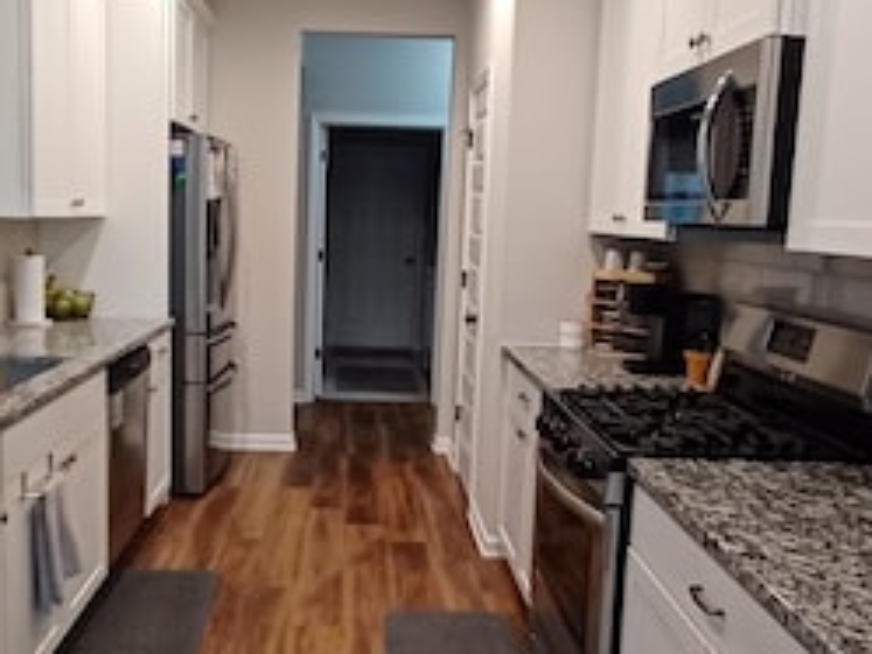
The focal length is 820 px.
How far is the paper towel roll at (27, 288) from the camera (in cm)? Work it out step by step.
Opposite edges: (28, 250), (29, 326)
Physical span: about 31.3 cm
Span in pixels = sqrt((29 - 28)^2 + (326 - 250)^2) = 76 px
Depth = focal length * physical span / span in pixels = 820 * 31.3 / 76 = 337.7 cm
